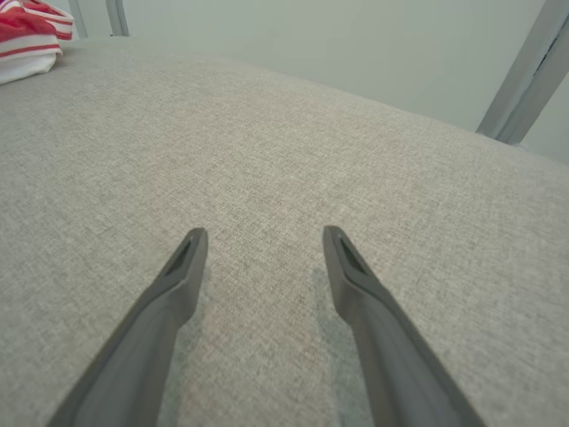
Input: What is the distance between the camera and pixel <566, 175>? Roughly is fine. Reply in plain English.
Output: Pixel <566, 175> sits about 21cm away.
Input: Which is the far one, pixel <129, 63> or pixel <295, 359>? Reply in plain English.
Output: Pixel <129, 63> is the farther one.
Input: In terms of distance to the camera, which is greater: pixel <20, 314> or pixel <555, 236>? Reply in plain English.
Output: The more distant is pixel <555, 236>.
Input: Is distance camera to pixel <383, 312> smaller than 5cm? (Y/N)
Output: N
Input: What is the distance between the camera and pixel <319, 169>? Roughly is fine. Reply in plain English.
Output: 17cm or so.
